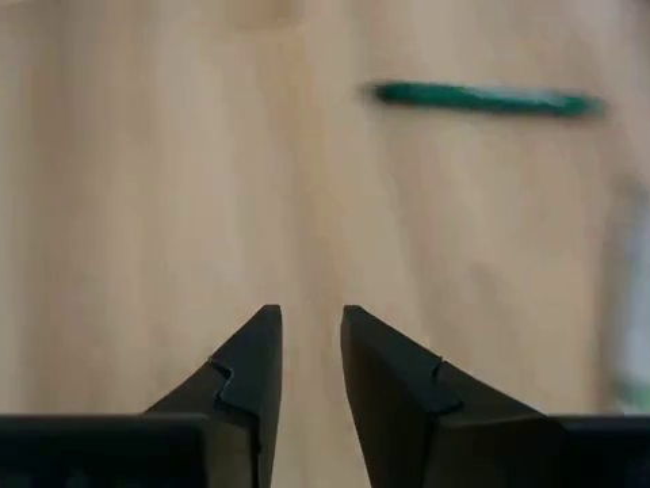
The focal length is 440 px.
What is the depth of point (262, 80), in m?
0.176
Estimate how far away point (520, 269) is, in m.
0.157
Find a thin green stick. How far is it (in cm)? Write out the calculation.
Position in the image: (481, 95)
Edges: (371, 92), (606, 107)
Size in pixels = √((606 − 371)² + (107 − 92)²) = 235 px
True size ≈ 9.2 cm
Depth = focal length × true size / size in pixels = 440 × 9.2 / 235 = 17.2 cm
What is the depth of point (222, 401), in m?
0.061
